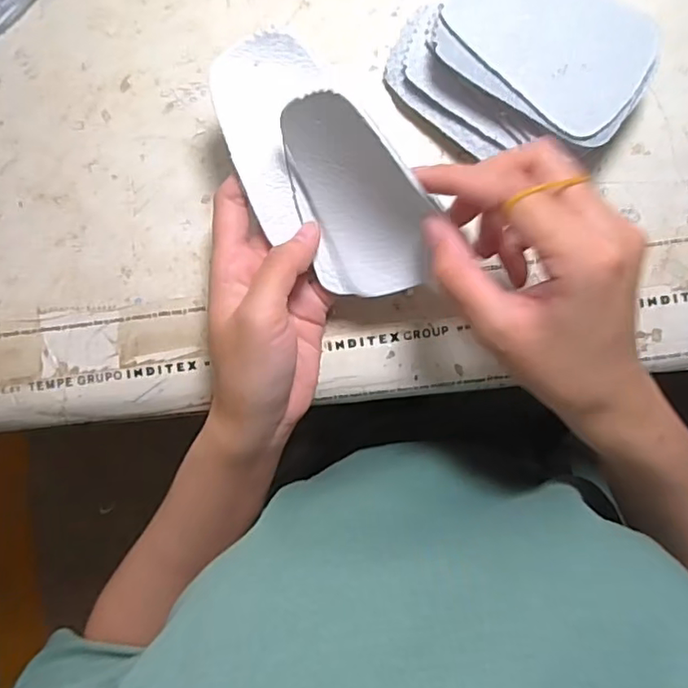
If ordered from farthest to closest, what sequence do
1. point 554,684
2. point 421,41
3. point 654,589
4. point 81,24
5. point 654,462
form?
point 81,24, point 421,41, point 654,462, point 654,589, point 554,684

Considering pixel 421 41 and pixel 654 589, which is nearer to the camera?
pixel 654 589

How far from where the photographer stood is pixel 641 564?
0.746 feet

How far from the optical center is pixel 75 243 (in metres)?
0.328

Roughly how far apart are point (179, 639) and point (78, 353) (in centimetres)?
17.1

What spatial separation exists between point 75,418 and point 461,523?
22.1 cm

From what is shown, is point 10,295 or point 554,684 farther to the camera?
point 10,295

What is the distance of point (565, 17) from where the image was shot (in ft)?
0.869

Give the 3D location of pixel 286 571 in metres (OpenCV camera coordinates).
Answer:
(-0.022, 0.086, 0.231)

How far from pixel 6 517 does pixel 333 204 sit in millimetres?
1165

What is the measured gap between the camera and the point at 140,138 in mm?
322

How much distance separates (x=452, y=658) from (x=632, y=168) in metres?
0.256

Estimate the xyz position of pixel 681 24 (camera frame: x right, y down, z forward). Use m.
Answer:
(0.184, -0.175, 0.301)

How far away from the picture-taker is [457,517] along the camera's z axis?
0.261 m

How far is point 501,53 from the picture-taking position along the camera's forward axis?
267 mm

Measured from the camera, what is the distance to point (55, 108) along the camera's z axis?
1.066 ft

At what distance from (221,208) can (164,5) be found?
0.449 ft

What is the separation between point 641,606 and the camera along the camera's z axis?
20.7 centimetres

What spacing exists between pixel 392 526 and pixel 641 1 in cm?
30.5

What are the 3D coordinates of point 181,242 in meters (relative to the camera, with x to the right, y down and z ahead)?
(-0.090, -0.059, 0.325)

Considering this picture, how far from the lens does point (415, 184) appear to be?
235 mm

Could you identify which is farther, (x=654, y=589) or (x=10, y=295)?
(x=10, y=295)

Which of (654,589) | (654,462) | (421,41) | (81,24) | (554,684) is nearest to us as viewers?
(554,684)
